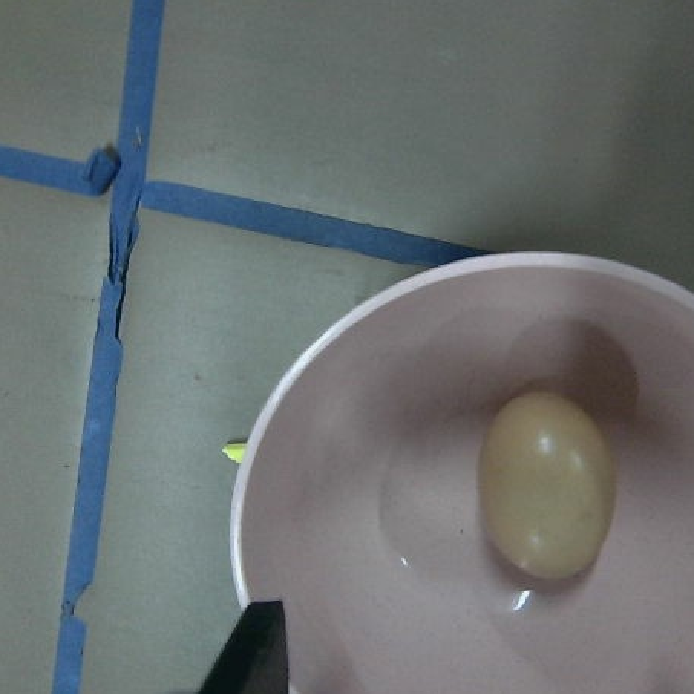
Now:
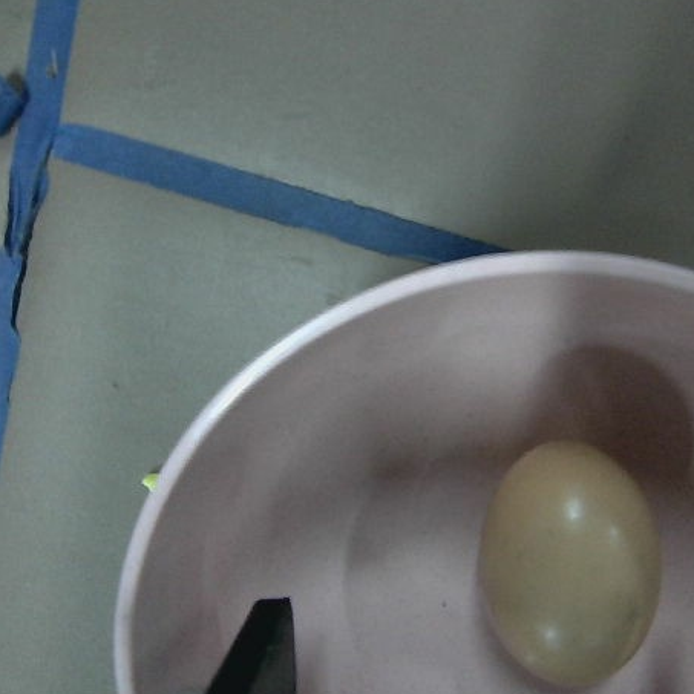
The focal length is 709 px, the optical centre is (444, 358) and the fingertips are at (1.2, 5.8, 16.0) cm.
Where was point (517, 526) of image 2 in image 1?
[505, 461]
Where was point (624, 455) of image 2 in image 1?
[586, 403]
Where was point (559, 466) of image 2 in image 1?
[534, 413]
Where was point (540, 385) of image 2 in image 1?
[519, 351]
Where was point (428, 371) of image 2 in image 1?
[434, 347]
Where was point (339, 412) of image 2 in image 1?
[370, 382]
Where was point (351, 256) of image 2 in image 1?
[371, 265]
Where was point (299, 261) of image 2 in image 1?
[332, 272]
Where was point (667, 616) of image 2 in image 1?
[623, 521]
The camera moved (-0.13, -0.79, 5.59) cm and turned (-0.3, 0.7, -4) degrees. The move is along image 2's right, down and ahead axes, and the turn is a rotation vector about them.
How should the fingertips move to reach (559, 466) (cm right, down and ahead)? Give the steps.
Match in image 1: (534, 413)
Lens distortion: small
Corrected for the turn = (534, 413) rotated by (0.3, -0.7, 4) degrees = (521, 415)
Shift in y = 415 - 466 = -51 px
Pixels from centre = 415 - 358 = 57 px
Depth = (focal length × move down - pixels from centre × move ahead) / shift = (709 × (-0.79) - 57 × 5.59) / (-51) = (-560.11 - 318.63) / (-51) = -878.74 / (-51) = 17.2 cm
Right of the camera = (x - centre x) × depth / focal length = (559 - 444) × 17.2 / 709 = 2.8 cm
Down from the camera = (y - centre y) × depth / focal length = (466 - 358) × 17.2 / 709 = 2.6 cm
Offset = (right, down, depth) - fingertips = (2.8, 2.6, 17.2) - (1.2, 5.8, 16.0) = (1.6, -3.2, 1.2) cm
Between the fingers? no
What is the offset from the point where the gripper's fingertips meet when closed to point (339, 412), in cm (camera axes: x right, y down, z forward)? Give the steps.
Match in image 1: (370, 382)
Lens distortion: small
Corrected for the turn = (370, 382) rotated by (0.3, -0.7, 4) degrees = (360, 373)
Shift in y = 373 - 412 = -39 px
Pixels from centre = 373 - 358 = 15 px
Depth = (focal length × move down - pixels from centre × move ahead) / shift = (709 × (-0.79) - 15 × 5.59) / (-39) = (-560.11 - 83.85) / (-39) = -643.96 / (-39) = 16.5 cm
Right of the camera = (x - centre x) × depth / focal length = (339 - 444) × 16.5 / 709 = -2.4 cm
Down from the camera = (y - centre y) × depth / focal length = (412 - 358) × 16.5 / 709 = 1.3 cm
Offset = (right, down, depth) - fingertips = (-2.4, 1.3, 16.5) - (1.2, 5.8, 16.0) = (-3.6, -4.5, 0.5) cm
Between the fingers? no
